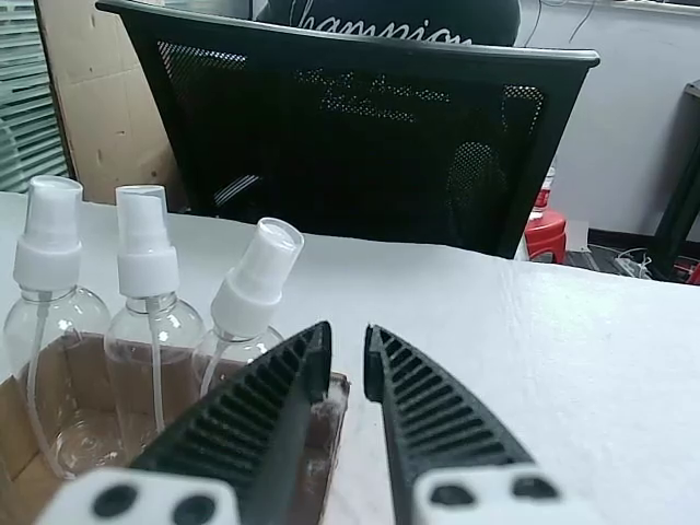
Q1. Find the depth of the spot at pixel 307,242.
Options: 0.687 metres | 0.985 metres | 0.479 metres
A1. 0.479 metres

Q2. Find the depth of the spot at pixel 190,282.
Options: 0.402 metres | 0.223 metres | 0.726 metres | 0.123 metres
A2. 0.402 metres

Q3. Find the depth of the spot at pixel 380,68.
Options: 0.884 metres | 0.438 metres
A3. 0.438 metres

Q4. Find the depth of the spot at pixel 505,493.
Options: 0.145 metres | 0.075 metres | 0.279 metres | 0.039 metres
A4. 0.075 metres

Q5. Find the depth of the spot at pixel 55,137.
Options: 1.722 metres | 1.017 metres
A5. 1.017 metres

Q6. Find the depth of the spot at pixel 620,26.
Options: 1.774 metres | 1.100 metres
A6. 1.774 metres

